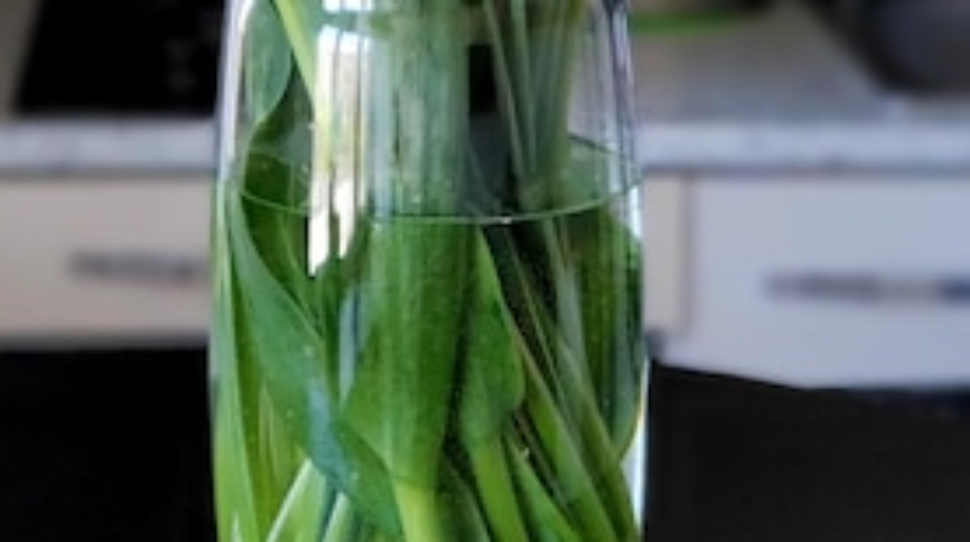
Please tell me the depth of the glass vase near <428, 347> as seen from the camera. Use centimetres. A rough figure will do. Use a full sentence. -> The camera is separated from the glass vase near <428, 347> by 102 cm.
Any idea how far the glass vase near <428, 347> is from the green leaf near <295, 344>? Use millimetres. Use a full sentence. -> Measured point to point, the glass vase near <428, 347> and the green leaf near <295, 344> are 34 mm apart.
